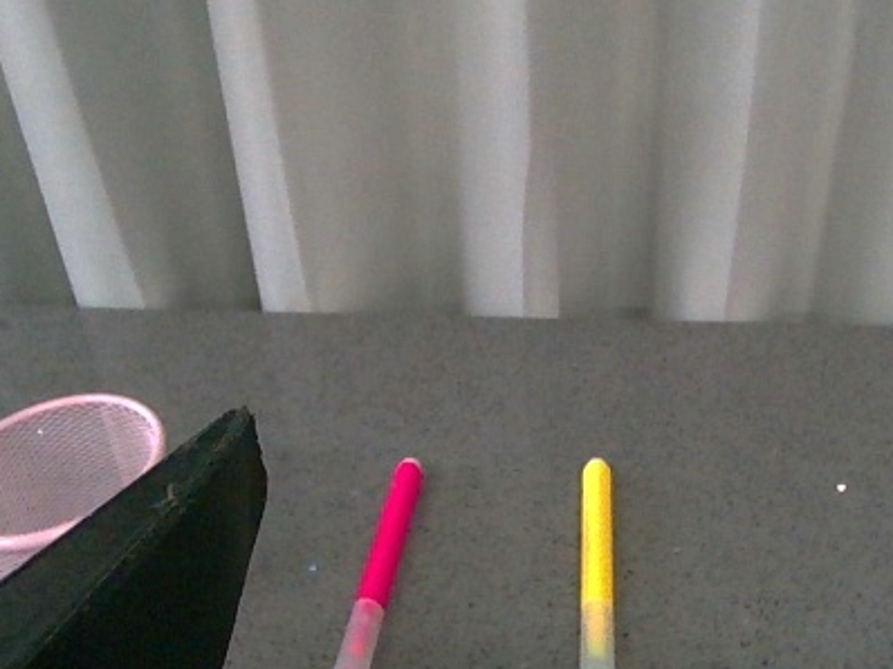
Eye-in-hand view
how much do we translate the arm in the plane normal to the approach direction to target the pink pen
Left by 88 mm, down by 290 mm.
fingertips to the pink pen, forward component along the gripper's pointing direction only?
Around 217 mm.
